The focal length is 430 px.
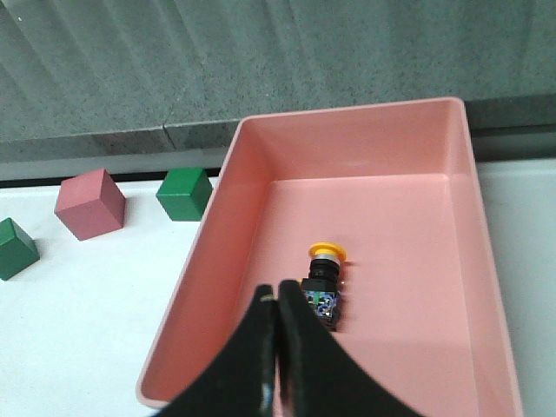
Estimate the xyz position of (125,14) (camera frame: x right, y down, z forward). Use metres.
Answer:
(-0.303, -0.373, 0.874)

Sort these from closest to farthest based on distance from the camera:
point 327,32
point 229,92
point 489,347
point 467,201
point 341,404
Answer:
1. point 341,404
2. point 489,347
3. point 467,201
4. point 229,92
5. point 327,32

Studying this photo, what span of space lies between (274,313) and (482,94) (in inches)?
16.77

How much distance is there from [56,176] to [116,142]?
176 millimetres

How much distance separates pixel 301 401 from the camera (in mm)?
64

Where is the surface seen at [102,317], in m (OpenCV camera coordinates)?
(-0.193, 0.132, 0.480)

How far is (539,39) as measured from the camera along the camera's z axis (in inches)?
19.11

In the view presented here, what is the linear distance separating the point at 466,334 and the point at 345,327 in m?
0.10

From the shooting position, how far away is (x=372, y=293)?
40.9cm

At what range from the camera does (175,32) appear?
74.9 cm

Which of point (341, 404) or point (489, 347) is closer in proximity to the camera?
point (341, 404)

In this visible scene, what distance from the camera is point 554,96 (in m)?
0.42

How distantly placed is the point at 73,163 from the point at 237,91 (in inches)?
10.96

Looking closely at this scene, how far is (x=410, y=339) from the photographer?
36.8 centimetres

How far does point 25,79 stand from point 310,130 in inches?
21.74

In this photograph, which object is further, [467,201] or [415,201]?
[415,201]

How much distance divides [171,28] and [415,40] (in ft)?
1.43

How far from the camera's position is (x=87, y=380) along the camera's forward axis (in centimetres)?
43.0

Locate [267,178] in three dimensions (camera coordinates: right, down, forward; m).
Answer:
(-0.010, -0.025, 0.541)

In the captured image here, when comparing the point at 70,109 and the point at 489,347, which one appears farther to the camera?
the point at 70,109

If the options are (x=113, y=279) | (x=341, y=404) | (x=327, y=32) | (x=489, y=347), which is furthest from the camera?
(x=327, y=32)

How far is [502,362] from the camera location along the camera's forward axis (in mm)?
258

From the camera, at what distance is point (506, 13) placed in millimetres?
543
